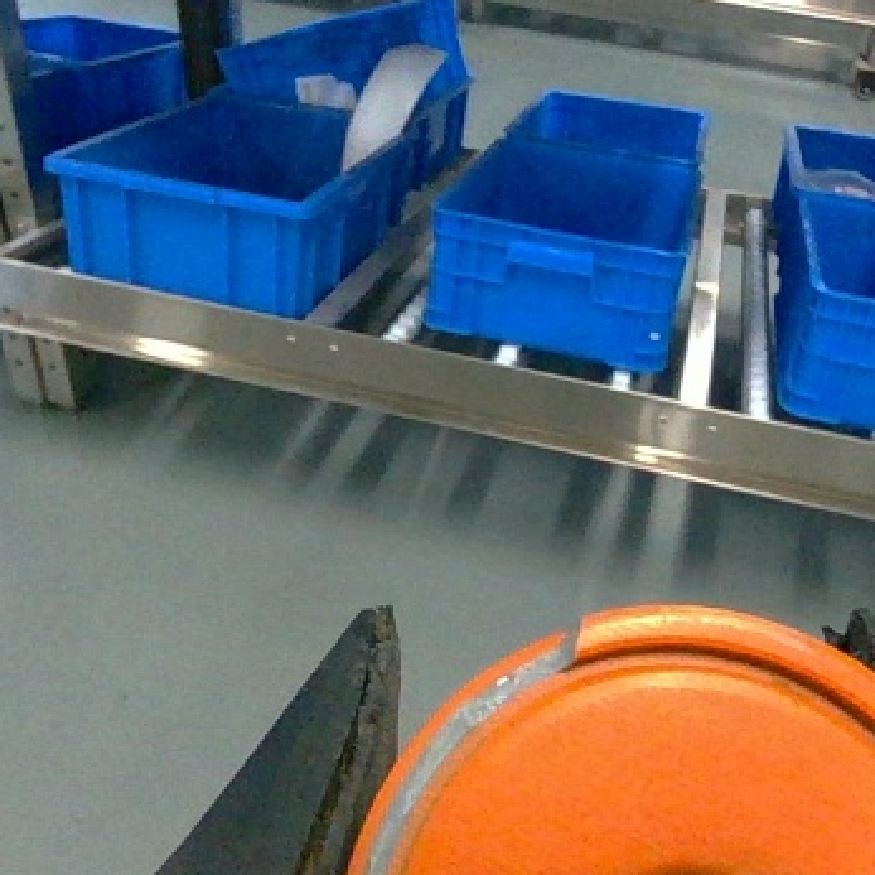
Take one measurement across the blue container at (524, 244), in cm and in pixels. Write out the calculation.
Actual size ≈ 30.9 cm
Edges: (434, 229), (685, 271)
Apparent size = sqrt((685 - 434)^2 + (271 - 229)^2) = 254 px
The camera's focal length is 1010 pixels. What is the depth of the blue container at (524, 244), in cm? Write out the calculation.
Depth = focal length * actual size / apparent size = 1010 * 30.9 / 254 = 122.9 cm
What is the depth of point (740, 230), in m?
1.994
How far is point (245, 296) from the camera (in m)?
1.275
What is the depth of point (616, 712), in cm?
6.8
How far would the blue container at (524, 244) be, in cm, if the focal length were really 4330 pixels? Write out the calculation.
Depth = focal length * actual size / apparent size = 4330 * 30.9 / 254 = 526.8 cm
